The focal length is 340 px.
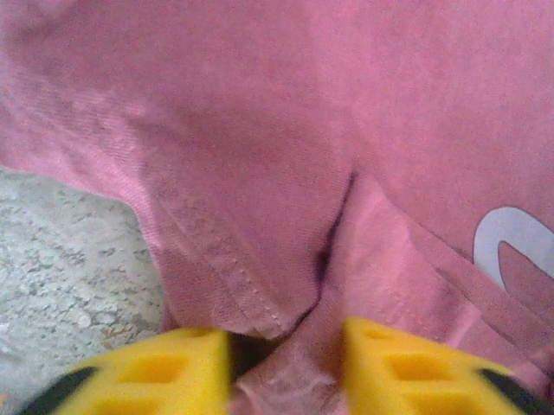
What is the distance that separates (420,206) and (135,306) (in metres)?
0.085

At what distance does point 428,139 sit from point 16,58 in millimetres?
104

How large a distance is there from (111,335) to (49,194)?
1.52 inches

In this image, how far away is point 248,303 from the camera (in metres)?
0.082

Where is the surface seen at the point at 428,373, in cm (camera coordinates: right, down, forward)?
(3.1, 3.5, 7.1)

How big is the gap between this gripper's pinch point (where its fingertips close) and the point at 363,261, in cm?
3.0

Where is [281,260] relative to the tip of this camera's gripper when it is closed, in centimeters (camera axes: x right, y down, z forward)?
(-0.1, -2.2, -0.6)

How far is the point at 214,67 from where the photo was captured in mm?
81

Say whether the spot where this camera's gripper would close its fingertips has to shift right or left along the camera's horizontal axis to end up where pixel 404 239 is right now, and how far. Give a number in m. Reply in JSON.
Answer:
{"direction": "right", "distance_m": 0.035}

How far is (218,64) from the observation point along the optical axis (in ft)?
0.266

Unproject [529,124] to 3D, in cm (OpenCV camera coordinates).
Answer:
(8.1, -2.7, 10.9)

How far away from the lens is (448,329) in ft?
0.345

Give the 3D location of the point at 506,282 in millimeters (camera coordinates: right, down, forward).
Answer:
(78, 26, 116)

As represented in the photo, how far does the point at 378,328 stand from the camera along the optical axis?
0.082 metres

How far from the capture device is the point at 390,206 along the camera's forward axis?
0.098 metres

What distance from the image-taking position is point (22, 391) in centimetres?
8.4

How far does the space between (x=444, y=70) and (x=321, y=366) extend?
9.0 centimetres

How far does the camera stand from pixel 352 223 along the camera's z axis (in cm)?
9.2

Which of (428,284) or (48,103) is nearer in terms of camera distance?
(48,103)

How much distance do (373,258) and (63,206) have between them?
0.264 feet

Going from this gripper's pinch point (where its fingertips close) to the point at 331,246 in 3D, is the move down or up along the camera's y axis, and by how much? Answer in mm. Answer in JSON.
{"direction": "up", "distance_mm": 24}

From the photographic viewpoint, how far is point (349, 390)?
8.6cm

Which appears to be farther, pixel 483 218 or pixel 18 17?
pixel 483 218

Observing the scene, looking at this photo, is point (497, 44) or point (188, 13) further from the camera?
point (497, 44)
